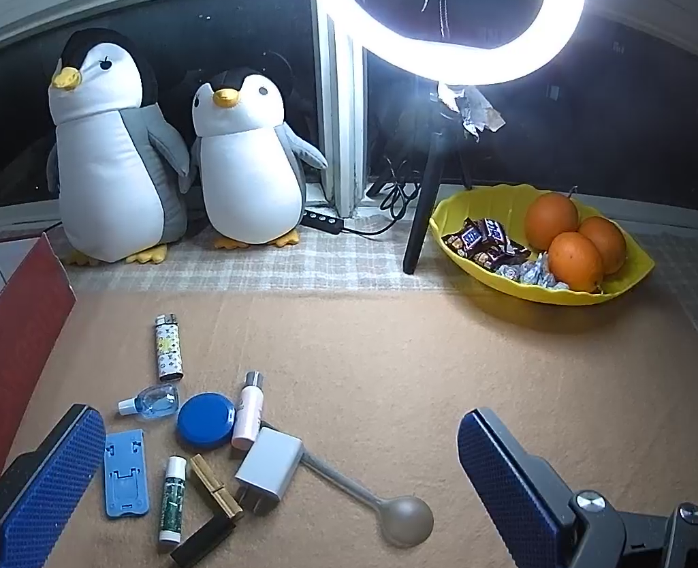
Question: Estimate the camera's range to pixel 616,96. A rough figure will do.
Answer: 495 millimetres

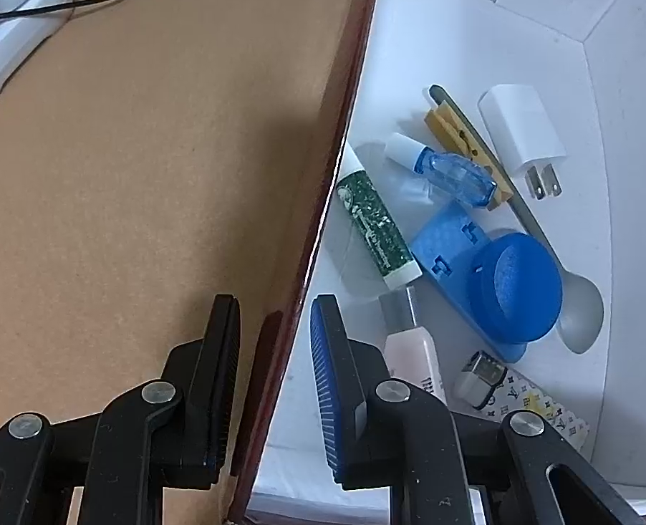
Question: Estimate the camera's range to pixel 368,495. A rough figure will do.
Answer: 165 millimetres

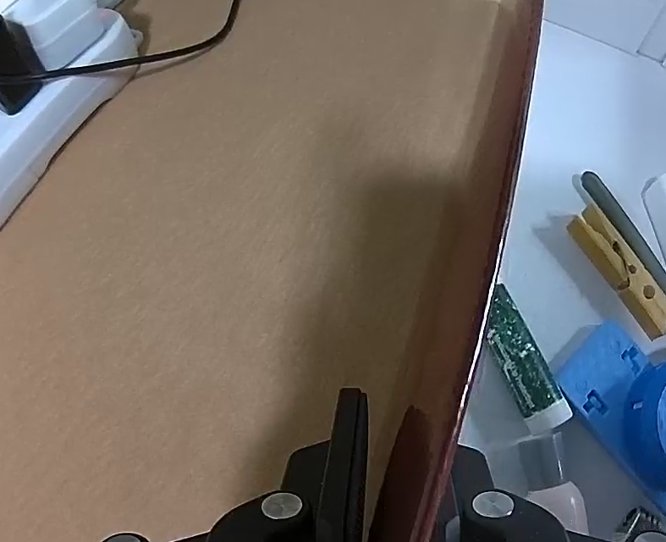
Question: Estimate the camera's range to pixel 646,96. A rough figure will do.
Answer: 230 millimetres

